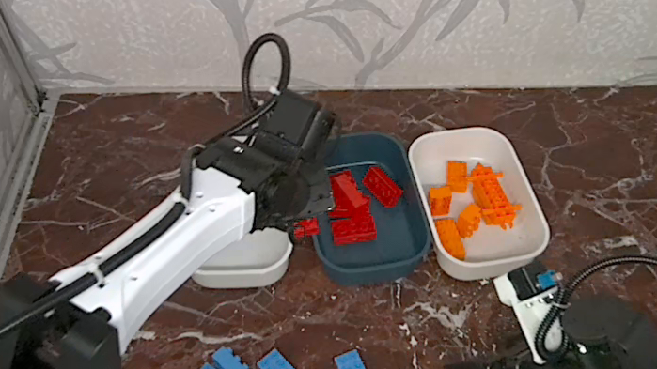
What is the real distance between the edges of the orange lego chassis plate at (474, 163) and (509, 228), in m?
0.112
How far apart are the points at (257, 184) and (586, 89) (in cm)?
82.8
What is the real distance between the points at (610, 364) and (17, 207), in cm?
91.0
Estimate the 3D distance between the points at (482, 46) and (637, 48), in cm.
27.2
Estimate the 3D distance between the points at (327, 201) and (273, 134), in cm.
14.0
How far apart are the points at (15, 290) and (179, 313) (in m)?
0.500
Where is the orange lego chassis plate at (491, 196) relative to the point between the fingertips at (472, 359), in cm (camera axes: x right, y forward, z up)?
8.4, 27.9, 16.0
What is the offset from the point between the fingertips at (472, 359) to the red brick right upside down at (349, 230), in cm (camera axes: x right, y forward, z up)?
-12.9, 26.4, 11.1
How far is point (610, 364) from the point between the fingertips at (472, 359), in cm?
20.8
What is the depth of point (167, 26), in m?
1.167
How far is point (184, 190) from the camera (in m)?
0.589
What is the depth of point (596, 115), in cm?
120.4
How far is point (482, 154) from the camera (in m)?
1.103
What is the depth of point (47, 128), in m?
1.194
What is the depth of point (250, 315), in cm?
96.3
